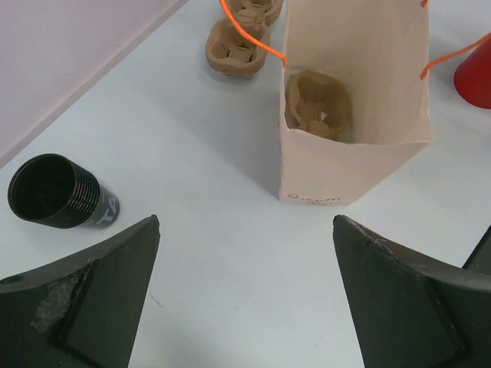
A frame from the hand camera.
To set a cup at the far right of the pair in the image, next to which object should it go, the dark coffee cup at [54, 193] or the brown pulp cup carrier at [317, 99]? The brown pulp cup carrier
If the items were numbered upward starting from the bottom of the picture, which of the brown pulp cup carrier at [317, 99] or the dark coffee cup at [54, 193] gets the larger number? The brown pulp cup carrier
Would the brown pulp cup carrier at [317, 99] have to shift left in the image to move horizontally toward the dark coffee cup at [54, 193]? Yes
